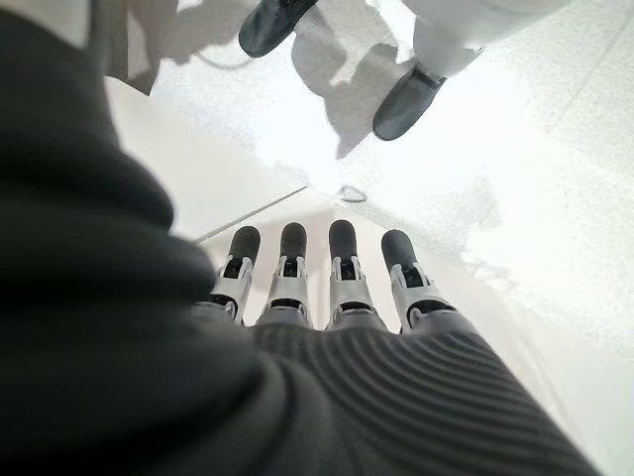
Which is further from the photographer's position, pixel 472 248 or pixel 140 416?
pixel 472 248

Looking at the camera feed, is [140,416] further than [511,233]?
No

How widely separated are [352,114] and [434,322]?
1.530 feet

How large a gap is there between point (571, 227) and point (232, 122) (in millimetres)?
584

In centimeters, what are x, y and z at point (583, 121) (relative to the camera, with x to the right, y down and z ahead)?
(40.4, -16.3, 39.9)

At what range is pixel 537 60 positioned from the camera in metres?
0.398

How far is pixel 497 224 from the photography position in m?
0.476

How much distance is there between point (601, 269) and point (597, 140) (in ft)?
0.659

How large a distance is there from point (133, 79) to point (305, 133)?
36.5 centimetres

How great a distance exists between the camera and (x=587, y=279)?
460 millimetres

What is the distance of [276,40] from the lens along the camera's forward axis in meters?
0.467

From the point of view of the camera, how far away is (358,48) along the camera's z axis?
18.09 inches

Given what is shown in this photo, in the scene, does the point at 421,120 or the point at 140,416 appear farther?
the point at 421,120

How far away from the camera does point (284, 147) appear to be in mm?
531

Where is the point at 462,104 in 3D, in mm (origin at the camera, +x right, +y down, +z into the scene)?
(256, -204, 444)

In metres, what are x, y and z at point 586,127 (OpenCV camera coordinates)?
(0.409, -0.155, 0.400)

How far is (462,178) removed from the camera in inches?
18.63

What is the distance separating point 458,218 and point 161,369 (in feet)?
1.756

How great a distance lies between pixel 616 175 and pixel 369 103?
0.366 metres

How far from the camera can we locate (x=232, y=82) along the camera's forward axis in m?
0.531

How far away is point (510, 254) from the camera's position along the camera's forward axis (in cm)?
48.0
